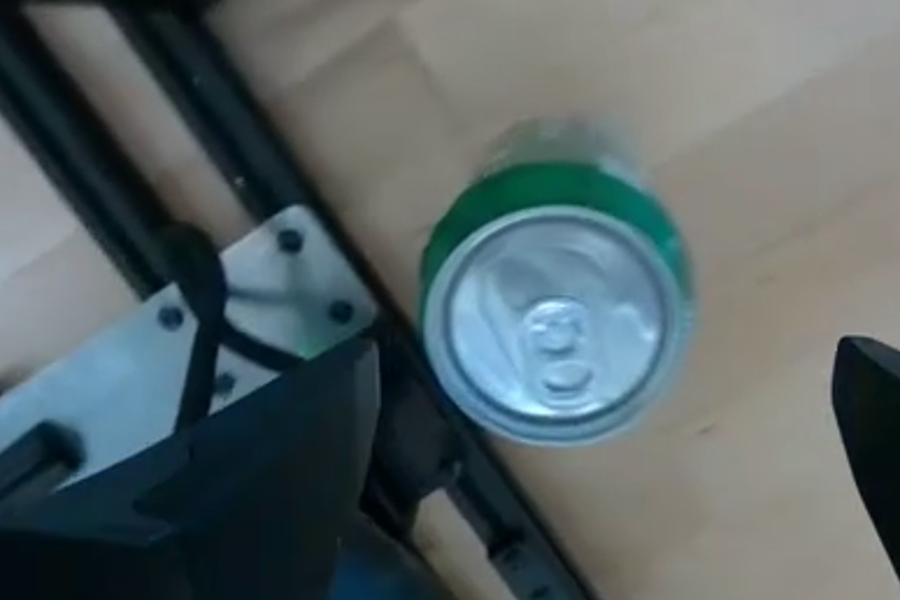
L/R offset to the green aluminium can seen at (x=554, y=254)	Left: 0.5 centimetres.
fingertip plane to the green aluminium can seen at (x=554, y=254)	4.9 centimetres.
